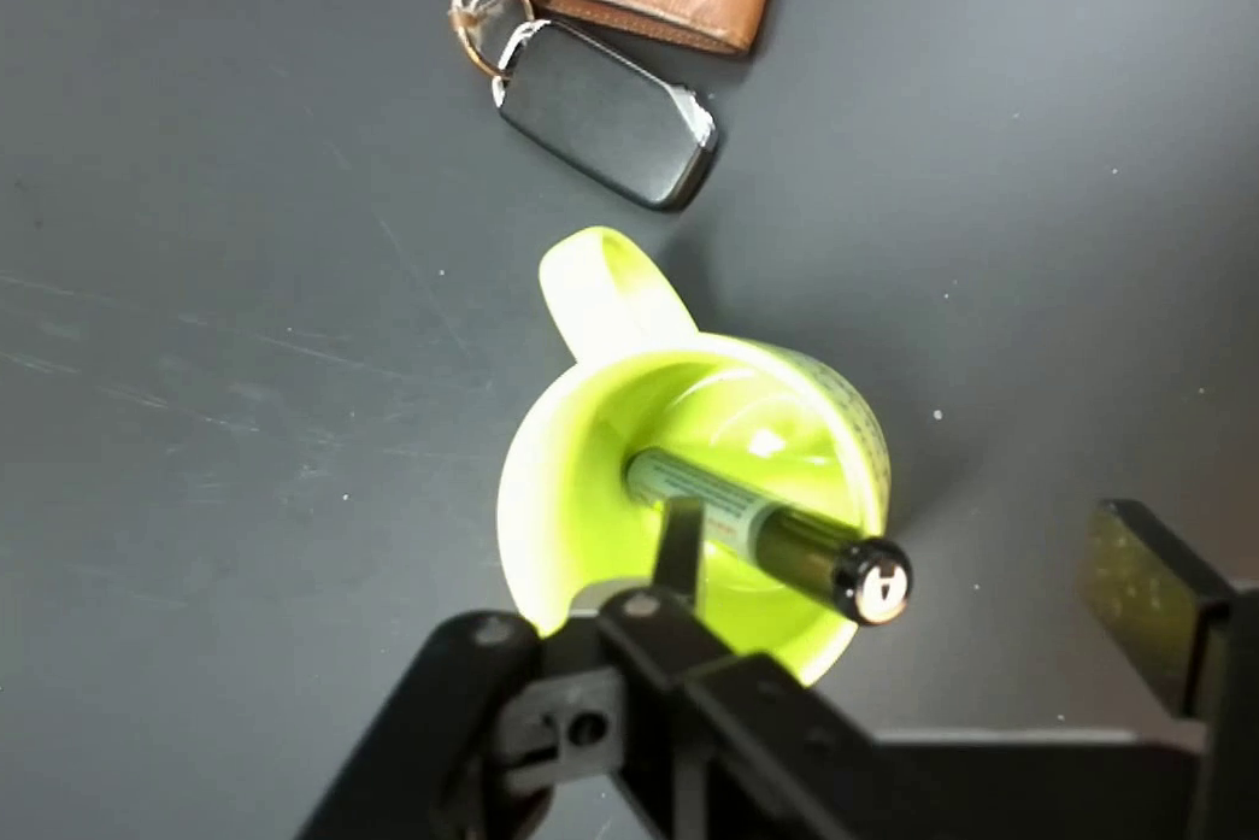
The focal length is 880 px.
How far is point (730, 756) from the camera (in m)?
0.09
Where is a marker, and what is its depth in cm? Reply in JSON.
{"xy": [816, 559], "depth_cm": 18.4}
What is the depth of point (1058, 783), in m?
0.09
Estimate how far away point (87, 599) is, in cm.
34.9
